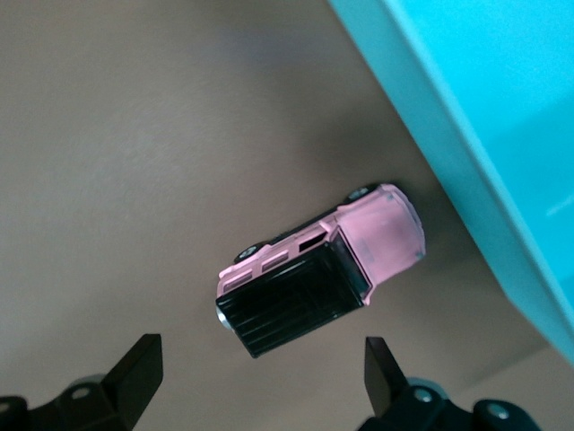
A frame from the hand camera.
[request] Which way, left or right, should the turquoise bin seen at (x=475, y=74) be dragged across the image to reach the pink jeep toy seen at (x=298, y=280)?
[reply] left
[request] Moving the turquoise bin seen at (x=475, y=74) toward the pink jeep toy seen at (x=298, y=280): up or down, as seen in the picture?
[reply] down
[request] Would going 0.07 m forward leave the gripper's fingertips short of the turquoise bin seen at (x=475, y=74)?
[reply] no
